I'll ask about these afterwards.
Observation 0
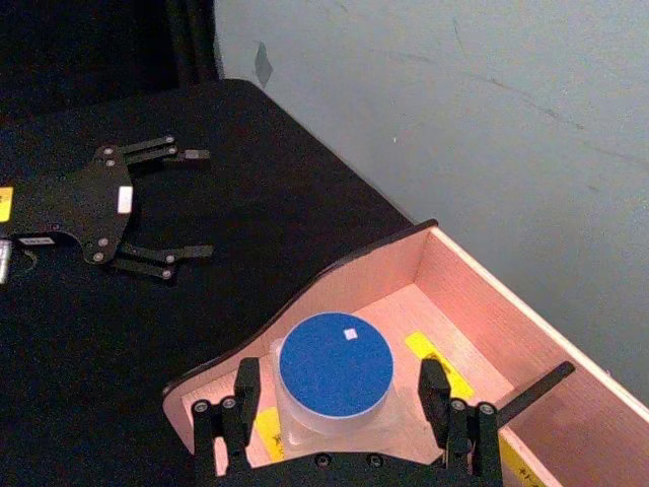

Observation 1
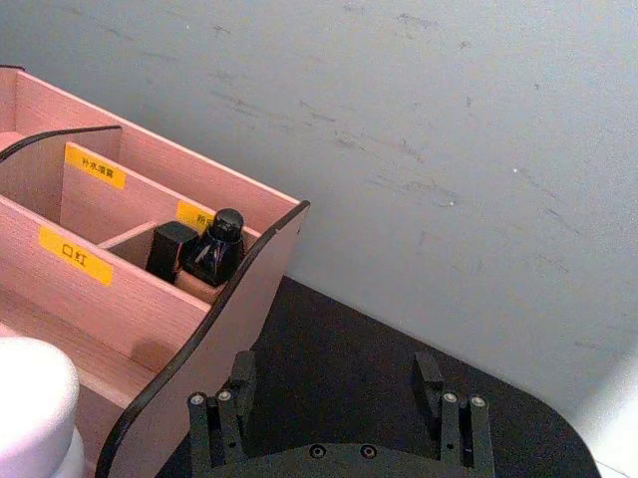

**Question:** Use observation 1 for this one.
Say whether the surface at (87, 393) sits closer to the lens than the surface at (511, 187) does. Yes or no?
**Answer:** yes

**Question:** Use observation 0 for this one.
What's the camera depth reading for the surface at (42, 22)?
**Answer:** It's about 63.6 centimeters away.

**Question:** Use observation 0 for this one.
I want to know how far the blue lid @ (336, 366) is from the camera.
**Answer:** About 17.0 centimeters from the camera.

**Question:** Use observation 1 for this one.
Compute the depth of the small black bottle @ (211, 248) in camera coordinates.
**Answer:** 21.9 centimeters, roughly.

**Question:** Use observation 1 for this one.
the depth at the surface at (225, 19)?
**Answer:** The camera is 38.3 centimeters from the surface at (225, 19).

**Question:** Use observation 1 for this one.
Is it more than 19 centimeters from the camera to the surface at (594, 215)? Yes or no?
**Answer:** yes

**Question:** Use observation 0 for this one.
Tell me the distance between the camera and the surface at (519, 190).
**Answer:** Somewhere near 32.9 centimeters.

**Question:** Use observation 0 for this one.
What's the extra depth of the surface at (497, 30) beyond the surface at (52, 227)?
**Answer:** Something like 5.0 centimeters.

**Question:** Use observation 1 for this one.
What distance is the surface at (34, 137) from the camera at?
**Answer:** The camera is 24.7 centimeters from the surface at (34, 137).

